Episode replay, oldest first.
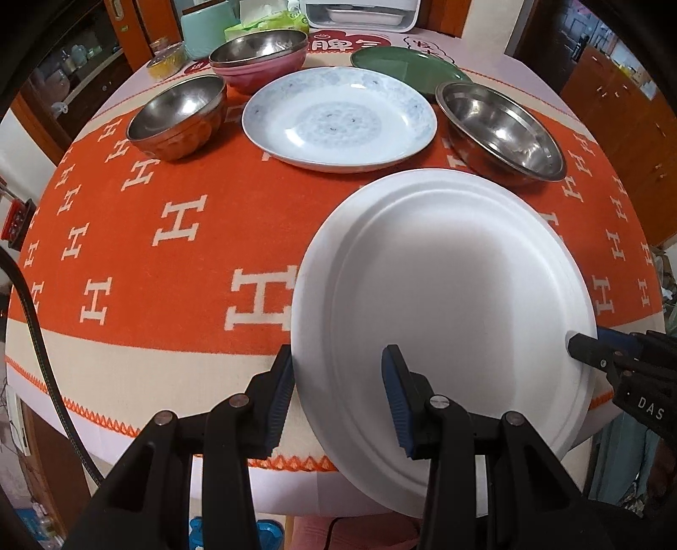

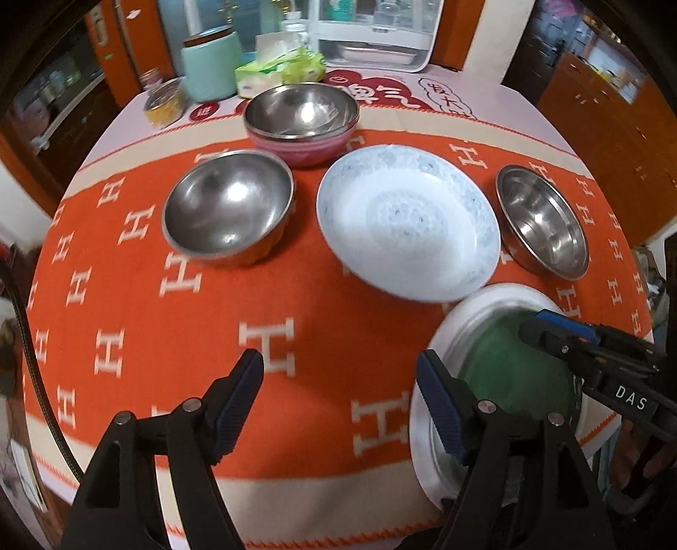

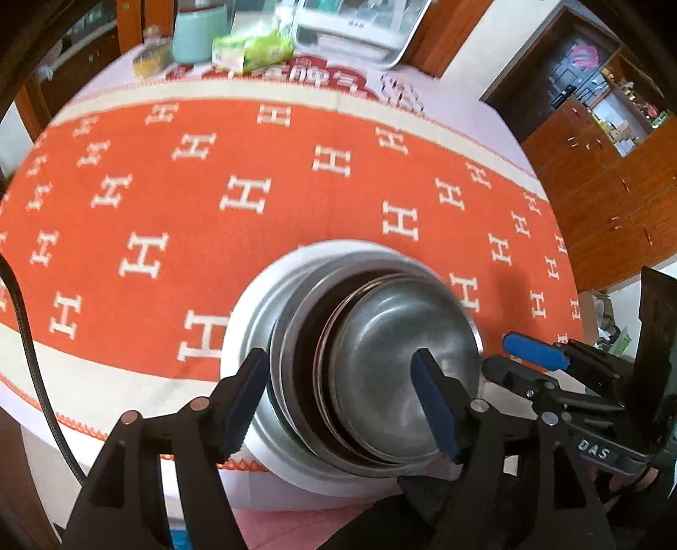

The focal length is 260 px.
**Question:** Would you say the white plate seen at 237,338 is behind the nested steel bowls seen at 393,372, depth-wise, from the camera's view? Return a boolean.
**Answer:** True

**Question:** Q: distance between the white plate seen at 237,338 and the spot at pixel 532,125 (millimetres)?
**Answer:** 3172 millimeters

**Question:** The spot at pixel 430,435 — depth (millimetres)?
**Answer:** 132 millimeters

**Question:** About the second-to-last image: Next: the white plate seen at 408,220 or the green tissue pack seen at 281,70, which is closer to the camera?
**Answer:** The white plate

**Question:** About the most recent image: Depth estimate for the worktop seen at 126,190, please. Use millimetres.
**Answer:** 207 millimeters

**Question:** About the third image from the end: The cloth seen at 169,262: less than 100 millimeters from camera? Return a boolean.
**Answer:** False

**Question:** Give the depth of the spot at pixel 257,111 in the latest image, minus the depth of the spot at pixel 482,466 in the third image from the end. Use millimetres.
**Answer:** 183 millimeters

